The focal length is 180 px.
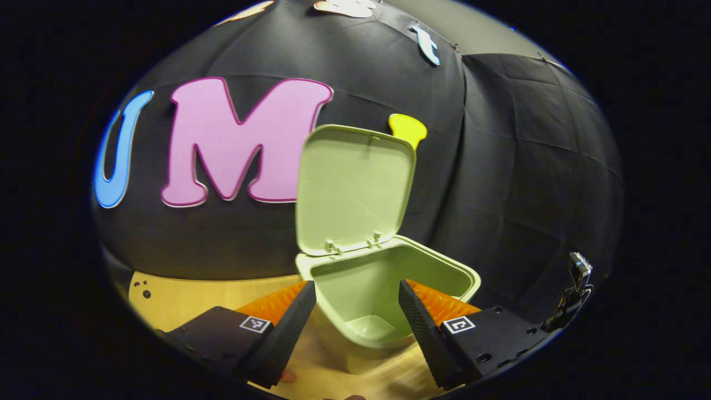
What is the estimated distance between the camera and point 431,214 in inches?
24.05

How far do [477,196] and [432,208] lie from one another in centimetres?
17.4

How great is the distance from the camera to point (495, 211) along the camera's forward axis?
0.456 metres

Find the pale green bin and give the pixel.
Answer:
(388, 278)

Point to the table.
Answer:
[183, 294]

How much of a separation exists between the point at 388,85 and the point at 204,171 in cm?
47.4

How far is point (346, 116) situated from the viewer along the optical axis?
1.183 feet

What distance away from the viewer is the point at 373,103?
365 mm

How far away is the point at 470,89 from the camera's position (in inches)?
16.28

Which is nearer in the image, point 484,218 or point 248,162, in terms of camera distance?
point 248,162

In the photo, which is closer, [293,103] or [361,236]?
[361,236]

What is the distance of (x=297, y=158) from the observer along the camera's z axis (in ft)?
1.146

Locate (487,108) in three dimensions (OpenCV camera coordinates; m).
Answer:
(0.455, -0.381, 0.391)

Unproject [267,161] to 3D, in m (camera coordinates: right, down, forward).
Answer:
(-0.178, -0.102, 0.319)

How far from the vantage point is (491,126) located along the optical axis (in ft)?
1.327

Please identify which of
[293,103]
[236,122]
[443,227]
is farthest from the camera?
[443,227]

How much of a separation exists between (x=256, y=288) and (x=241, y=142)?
0.465 metres

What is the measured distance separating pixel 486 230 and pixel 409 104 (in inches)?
20.23

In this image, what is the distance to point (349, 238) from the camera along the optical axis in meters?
0.254
